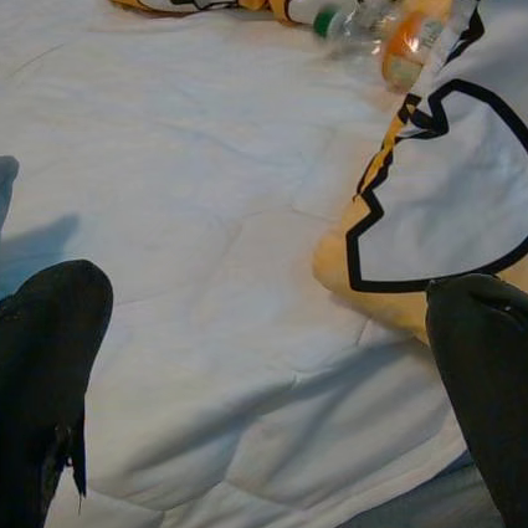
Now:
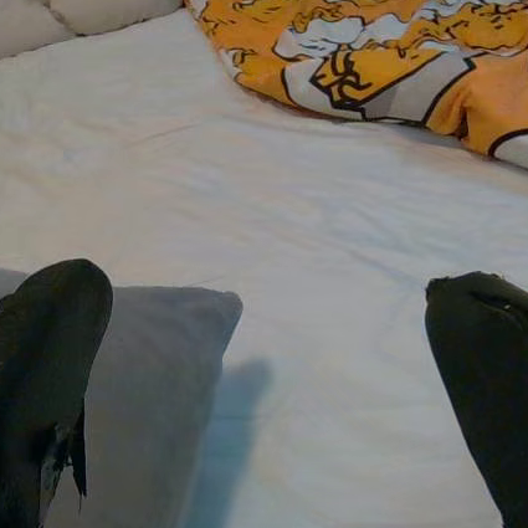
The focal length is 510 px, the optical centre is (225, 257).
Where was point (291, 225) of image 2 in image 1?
[120, 112]
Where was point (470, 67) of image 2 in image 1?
out of view
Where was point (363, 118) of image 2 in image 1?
[197, 9]
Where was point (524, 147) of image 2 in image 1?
[303, 6]
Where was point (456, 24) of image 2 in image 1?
out of view
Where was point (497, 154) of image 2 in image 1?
[292, 18]
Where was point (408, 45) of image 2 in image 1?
out of view
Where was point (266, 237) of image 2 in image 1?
[99, 125]
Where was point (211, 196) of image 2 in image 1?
[65, 102]
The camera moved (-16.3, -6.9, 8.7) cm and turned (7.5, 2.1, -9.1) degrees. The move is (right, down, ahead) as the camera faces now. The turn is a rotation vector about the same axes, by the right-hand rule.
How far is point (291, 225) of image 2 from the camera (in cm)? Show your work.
In image 1: (120, 112)
Lens distortion: small
Without the rotation = (120, 112) rotated by (-7.5, -2.1, 9.1) degrees = (122, 165)
Shift in x = 122 − 291 = -169 px
Pixels from centre = 122 − 225 = -103 px
Depth = (focal length × move right − pixels from centre × move ahead) / shift = (510 × (-16.3) − (-103) × 8.7) / (-169) = (-8313 − (-896.1)) / (-169) = -7416.9 / (-169) = 43.9 cm
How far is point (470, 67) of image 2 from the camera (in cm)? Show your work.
In image 1: out of view, so can't triangulate
Depth ≈ 45.9 cm
